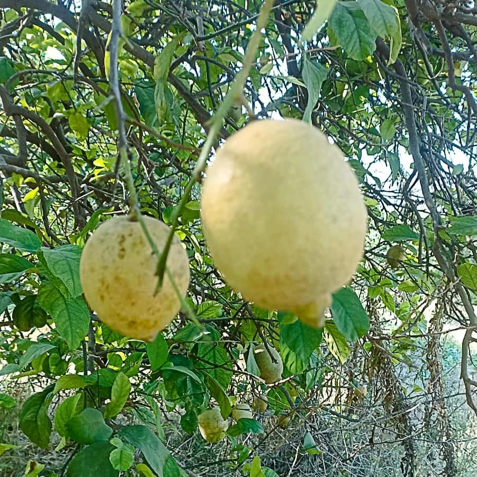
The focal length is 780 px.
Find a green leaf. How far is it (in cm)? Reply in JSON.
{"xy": [162, 78], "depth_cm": 70.1}
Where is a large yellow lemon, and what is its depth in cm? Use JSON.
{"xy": [284, 217], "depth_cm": 35.9}
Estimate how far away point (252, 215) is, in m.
0.361
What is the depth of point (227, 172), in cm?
37.4
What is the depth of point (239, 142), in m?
0.384
